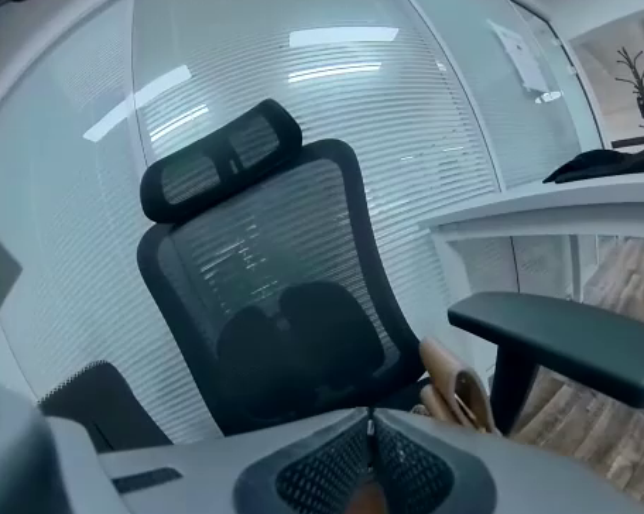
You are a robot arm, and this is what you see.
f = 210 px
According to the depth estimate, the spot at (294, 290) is 40.0 cm from the camera.
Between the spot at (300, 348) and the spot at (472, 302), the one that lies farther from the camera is the spot at (300, 348).
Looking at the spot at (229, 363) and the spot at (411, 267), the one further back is the spot at (411, 267).
